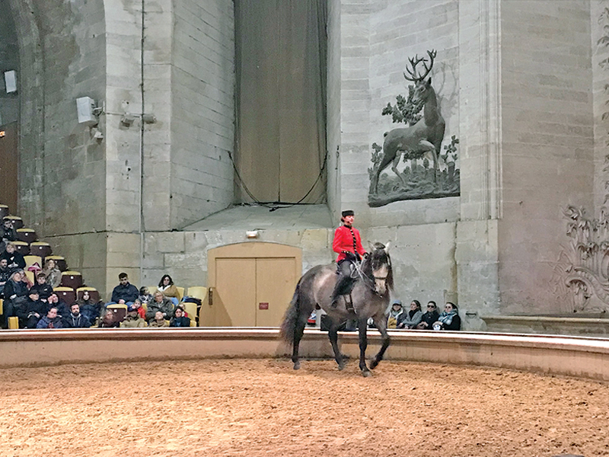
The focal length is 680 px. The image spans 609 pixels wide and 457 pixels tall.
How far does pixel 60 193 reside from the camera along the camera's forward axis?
52.7 ft

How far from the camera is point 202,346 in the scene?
29.8 feet

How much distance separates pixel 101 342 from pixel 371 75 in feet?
26.6

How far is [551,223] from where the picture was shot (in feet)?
41.0

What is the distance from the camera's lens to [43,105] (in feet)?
54.9

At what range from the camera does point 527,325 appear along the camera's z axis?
11.2m

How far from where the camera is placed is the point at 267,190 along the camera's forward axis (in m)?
17.5

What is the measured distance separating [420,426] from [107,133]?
38.5 feet

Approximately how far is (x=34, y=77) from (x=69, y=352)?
1035 cm

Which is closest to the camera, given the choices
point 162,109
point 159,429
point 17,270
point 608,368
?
point 159,429

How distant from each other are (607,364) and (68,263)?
1231 cm

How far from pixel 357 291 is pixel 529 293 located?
5768 millimetres

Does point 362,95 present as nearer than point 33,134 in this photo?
Yes

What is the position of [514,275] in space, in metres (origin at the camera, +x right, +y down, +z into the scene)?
(3.75, 0.83, 12.18)

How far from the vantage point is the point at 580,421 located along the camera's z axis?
17.2 feet

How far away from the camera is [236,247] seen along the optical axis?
14.9 metres

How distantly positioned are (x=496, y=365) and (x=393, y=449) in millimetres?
3782

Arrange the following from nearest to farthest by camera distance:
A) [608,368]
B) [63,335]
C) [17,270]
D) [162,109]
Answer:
[608,368] < [63,335] < [17,270] < [162,109]

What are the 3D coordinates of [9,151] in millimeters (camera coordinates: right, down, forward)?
(-8028, -2103, 18594)

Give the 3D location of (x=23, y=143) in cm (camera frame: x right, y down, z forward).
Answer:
(-702, -212, 1709)

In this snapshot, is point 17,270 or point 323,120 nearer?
point 17,270

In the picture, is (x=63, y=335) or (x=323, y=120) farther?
(x=323, y=120)

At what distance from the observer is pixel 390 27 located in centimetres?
1392
